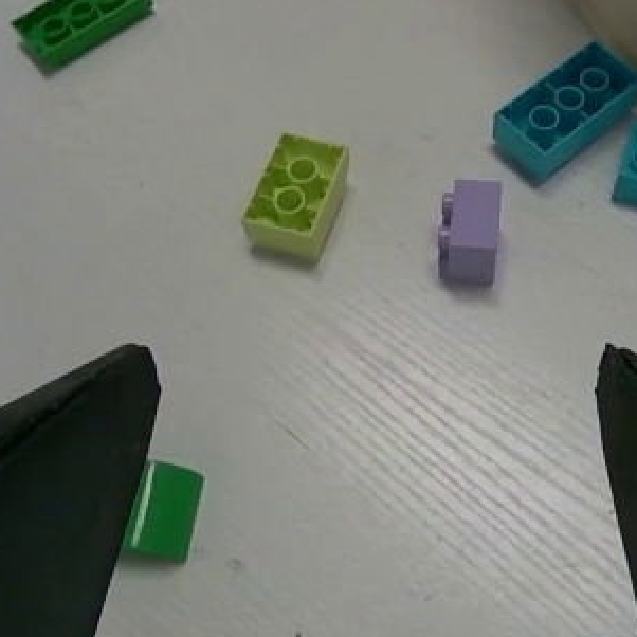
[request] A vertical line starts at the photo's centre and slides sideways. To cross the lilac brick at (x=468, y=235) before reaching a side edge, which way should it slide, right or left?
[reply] right
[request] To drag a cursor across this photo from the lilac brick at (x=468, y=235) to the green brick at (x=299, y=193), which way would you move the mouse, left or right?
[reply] left
